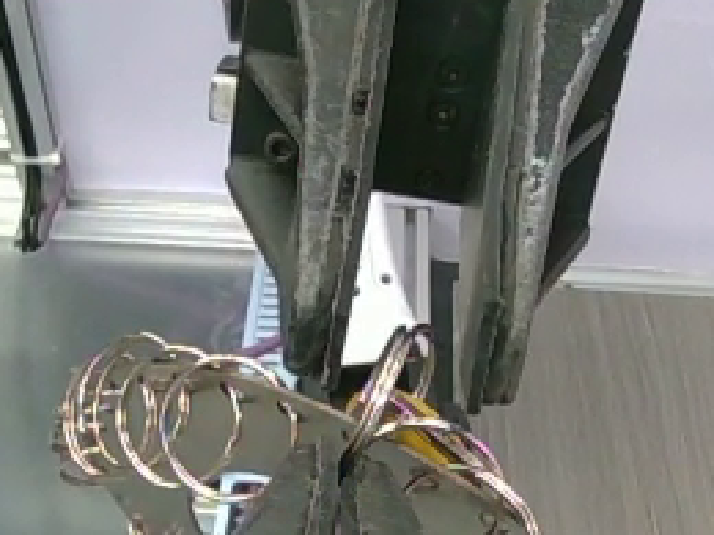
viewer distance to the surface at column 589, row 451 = 26 inches
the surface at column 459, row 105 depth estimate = 8 inches
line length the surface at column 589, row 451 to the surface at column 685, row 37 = 11 inches
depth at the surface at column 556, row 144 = 6 inches
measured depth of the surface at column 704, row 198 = 32 inches
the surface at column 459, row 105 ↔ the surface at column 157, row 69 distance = 23 inches
